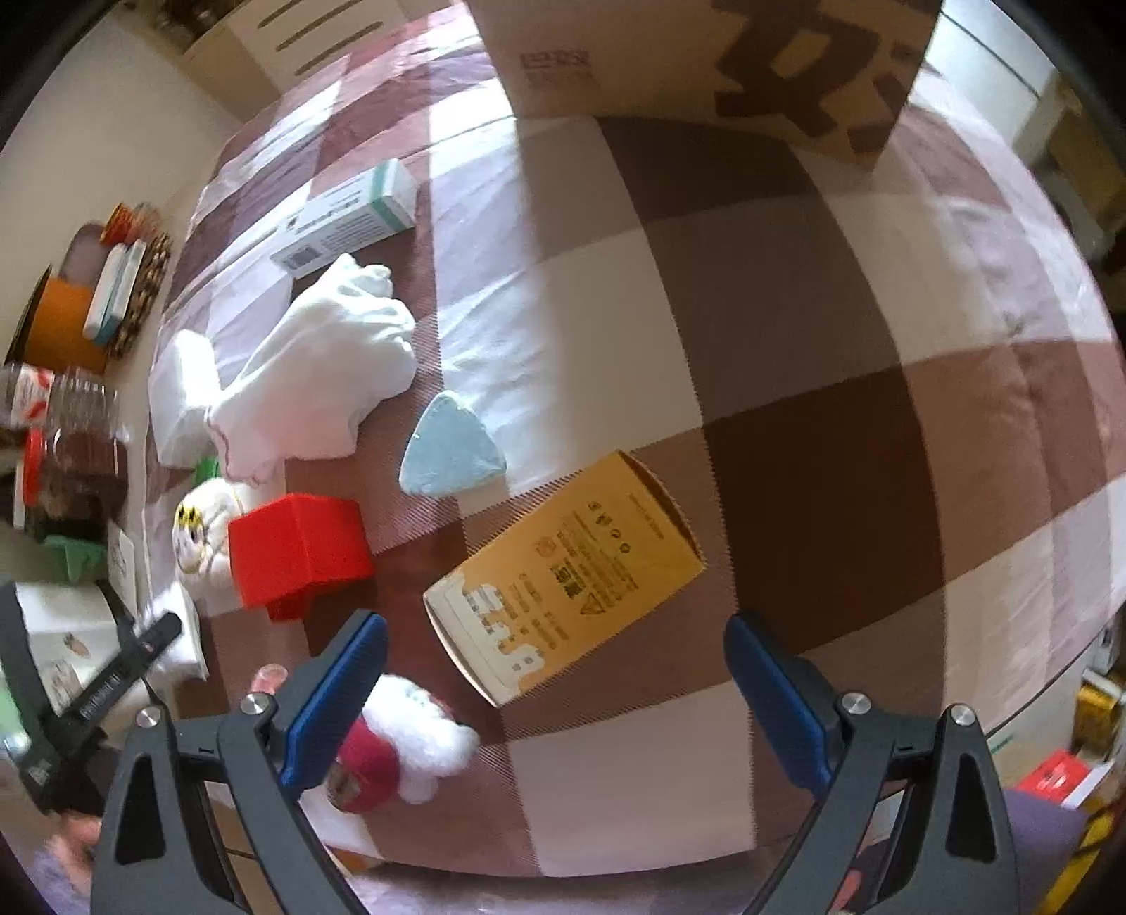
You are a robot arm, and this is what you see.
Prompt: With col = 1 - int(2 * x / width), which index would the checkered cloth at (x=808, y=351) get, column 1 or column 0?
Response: Column 0

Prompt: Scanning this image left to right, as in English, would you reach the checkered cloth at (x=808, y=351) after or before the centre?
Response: After

